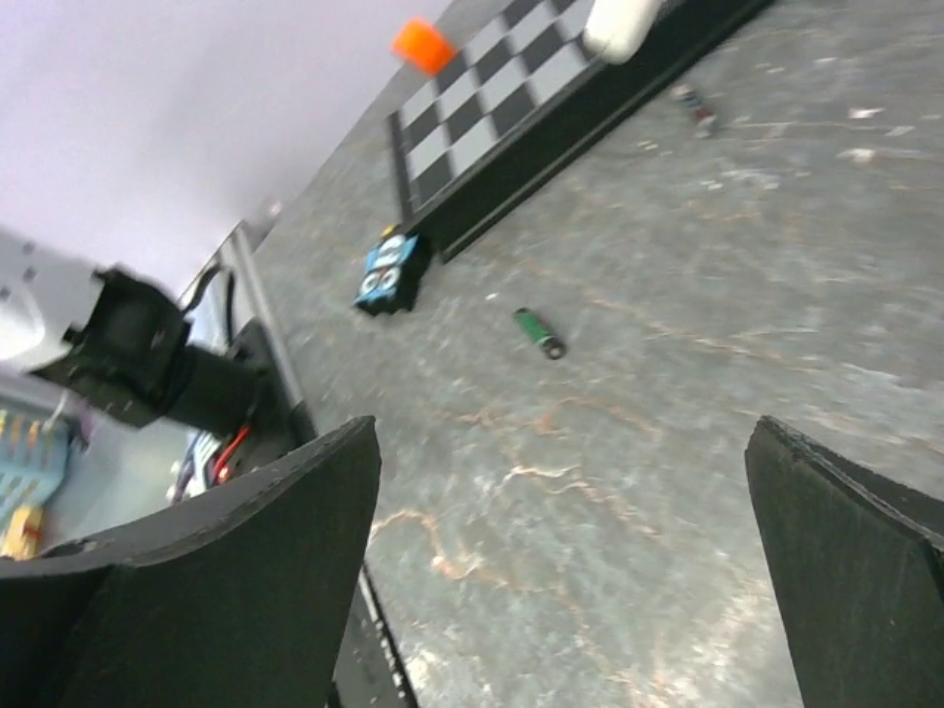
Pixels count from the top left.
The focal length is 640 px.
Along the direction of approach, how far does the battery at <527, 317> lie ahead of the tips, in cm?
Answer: Roughly 16.5 centimeters.
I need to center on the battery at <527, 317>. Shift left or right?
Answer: Left.
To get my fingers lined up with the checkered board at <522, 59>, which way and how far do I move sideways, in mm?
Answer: Left by 30 millimeters.
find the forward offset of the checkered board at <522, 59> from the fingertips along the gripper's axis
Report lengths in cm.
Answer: Roughly 34.3 centimeters.
